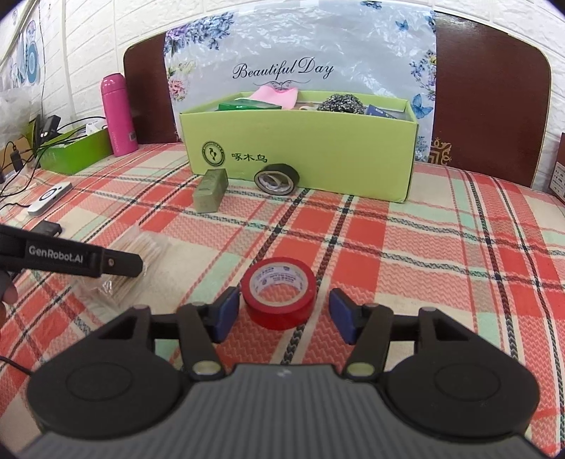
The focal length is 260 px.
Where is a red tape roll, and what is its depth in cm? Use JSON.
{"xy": [281, 270], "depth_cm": 15.5}
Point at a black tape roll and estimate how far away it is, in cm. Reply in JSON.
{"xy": [275, 179], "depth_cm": 28.0}
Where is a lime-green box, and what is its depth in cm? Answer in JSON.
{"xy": [348, 153], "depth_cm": 24.9}
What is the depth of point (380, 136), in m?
0.225
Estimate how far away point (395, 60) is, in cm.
29.7
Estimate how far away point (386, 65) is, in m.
0.306
